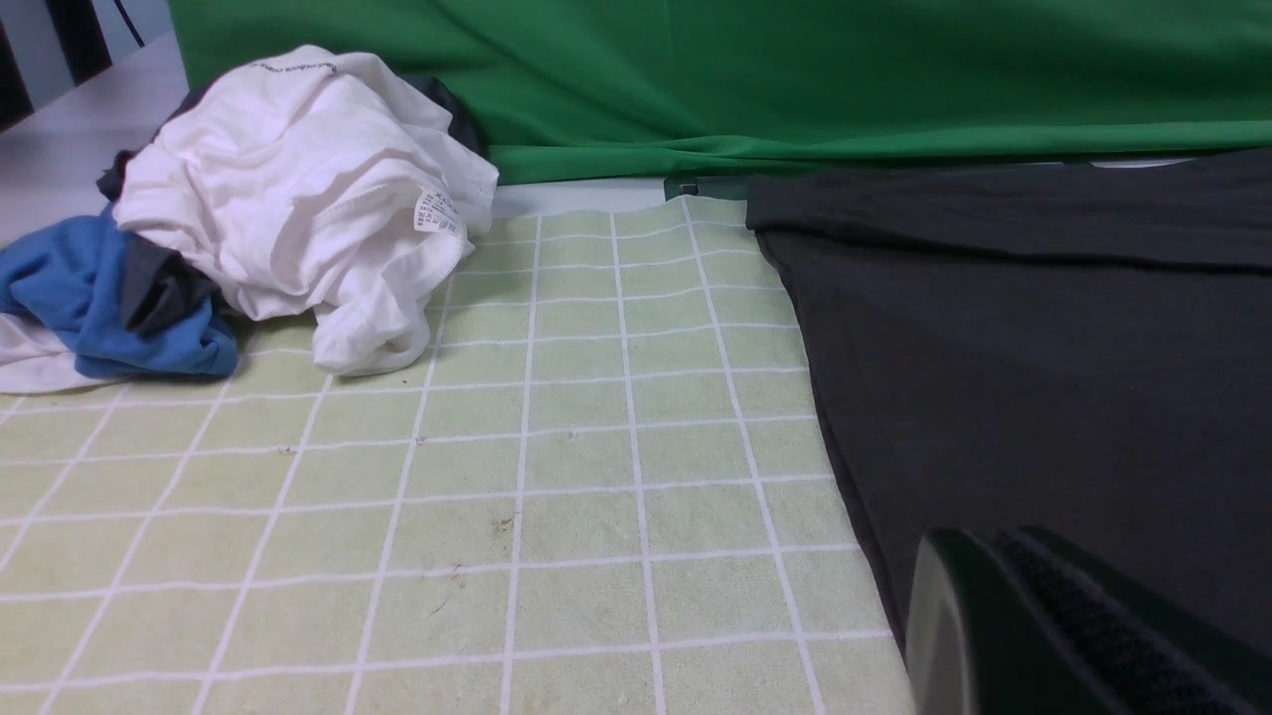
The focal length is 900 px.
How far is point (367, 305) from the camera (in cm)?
42.7
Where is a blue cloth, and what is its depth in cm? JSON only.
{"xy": [64, 261], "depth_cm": 43.9}
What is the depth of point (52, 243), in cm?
44.9
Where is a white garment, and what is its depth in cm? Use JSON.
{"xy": [280, 180], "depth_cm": 45.3}
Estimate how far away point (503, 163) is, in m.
0.628
